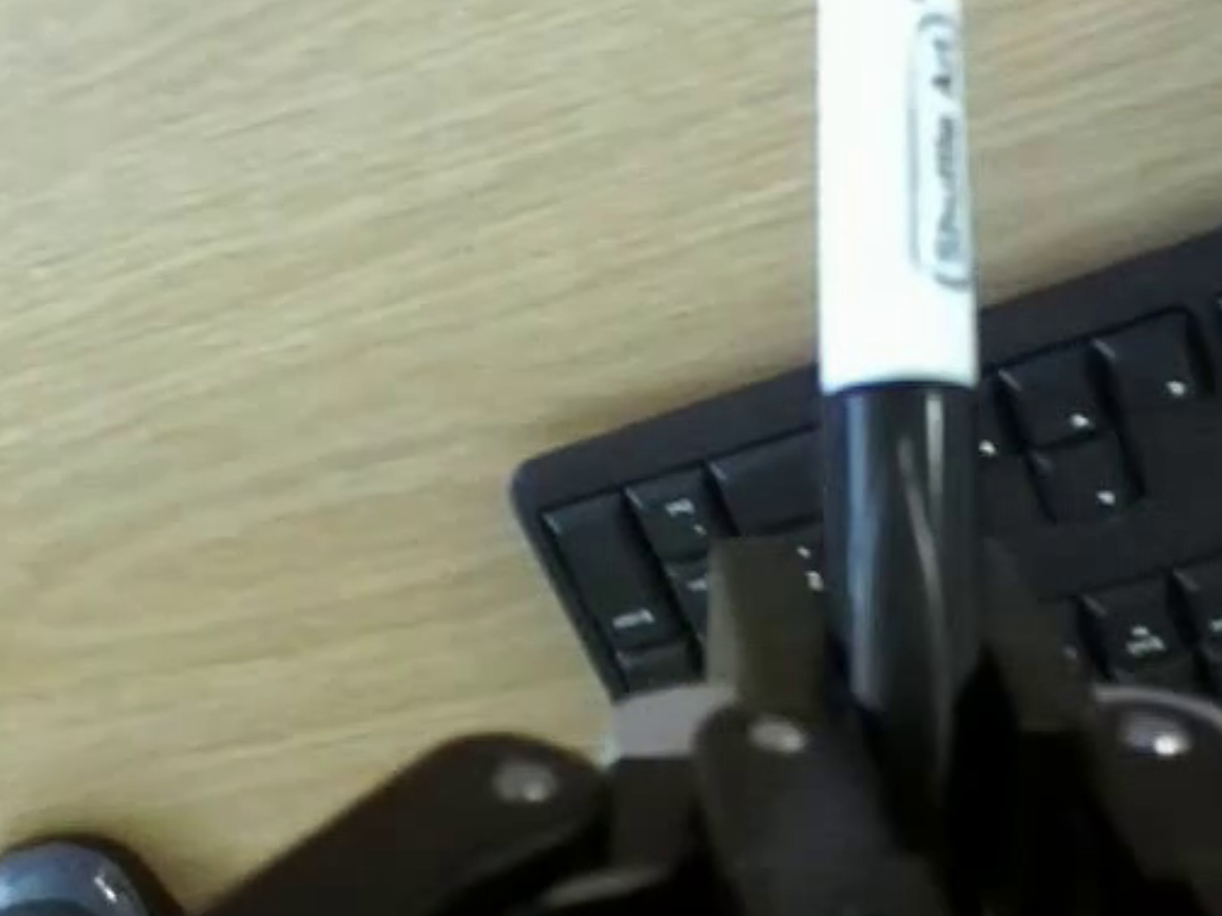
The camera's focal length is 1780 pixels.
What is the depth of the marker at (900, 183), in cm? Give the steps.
Actual size ≈ 1.2 cm
Endpoints: (820, 185), (971, 183)
Apparent size = √((971 − 820)² + (185 − 183)²) = 151 px
Distance = focal length × actual size ÷ apparent size = 1780 × 1.2 ÷ 151 = 14.1 cm
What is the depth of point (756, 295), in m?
0.39
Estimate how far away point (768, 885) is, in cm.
10.3
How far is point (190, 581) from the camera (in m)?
0.45
